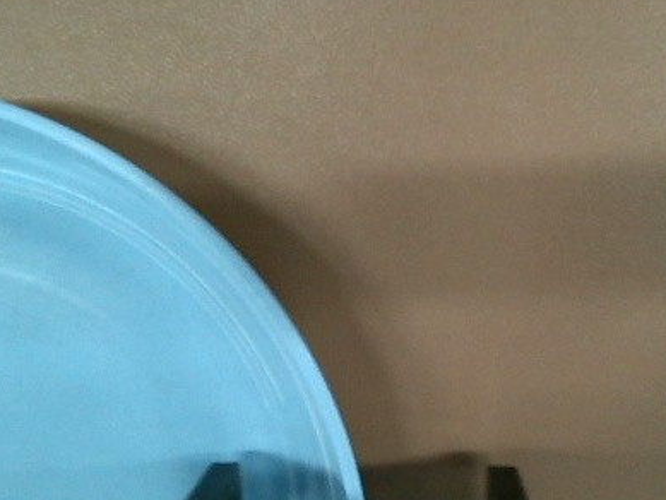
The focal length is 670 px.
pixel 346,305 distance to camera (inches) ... 6.2
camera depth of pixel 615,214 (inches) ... 5.7
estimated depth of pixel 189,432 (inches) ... 6.3
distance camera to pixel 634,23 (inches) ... 5.4
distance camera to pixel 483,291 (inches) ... 6.0
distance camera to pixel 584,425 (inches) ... 6.0
